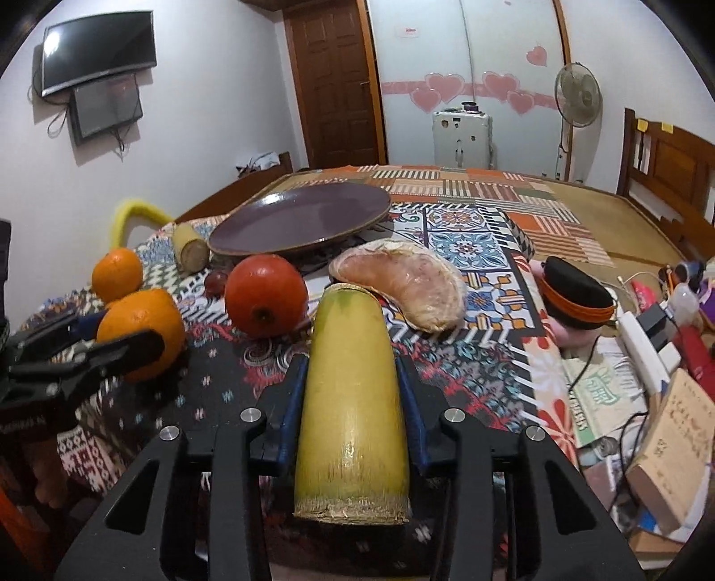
(1) Can you estimate how far the dark purple plate at pixel [301, 218] is from the peeled pomelo segment at pixel [415, 279]?
Solution: 17.9 centimeters
(2) How wide should I open the fingers to get around the peeled pomelo segment?
Solution: 4.2 centimeters
(3) Need the closer of the tomato at pixel [267, 293] and the peeled pomelo segment to the camera.
Solution: the tomato
